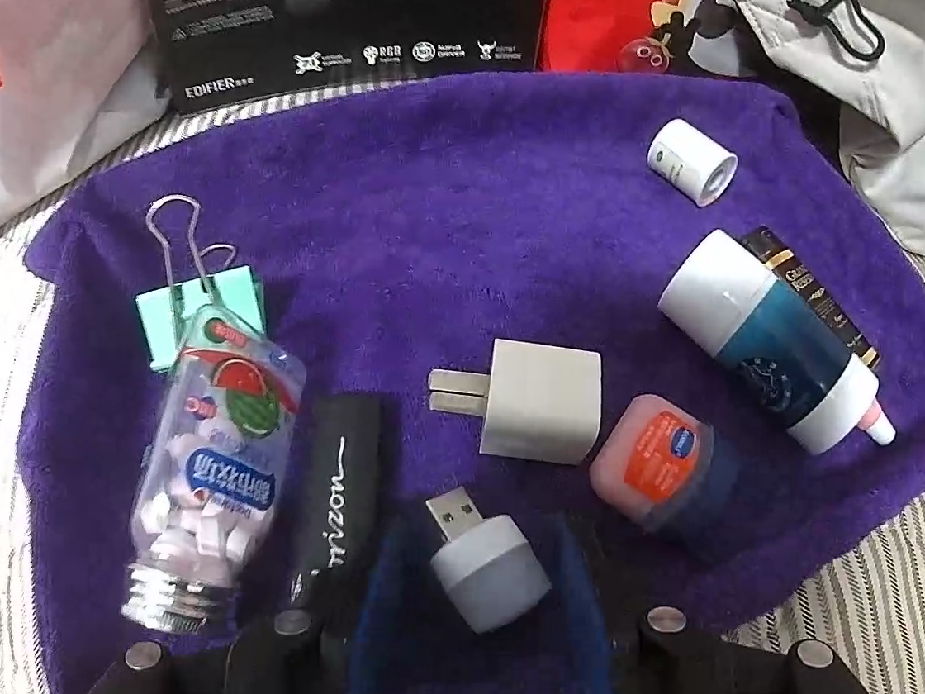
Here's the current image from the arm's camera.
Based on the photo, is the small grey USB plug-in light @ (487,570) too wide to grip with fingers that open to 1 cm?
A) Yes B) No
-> A)
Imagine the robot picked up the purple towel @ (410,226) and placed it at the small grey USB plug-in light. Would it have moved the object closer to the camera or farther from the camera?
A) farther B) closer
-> B)
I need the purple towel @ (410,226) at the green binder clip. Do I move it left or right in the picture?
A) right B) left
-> B)
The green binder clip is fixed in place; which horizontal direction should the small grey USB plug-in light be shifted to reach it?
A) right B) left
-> B)
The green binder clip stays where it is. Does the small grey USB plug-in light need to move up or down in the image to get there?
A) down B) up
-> B)
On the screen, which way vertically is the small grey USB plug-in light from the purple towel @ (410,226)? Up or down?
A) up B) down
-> B)
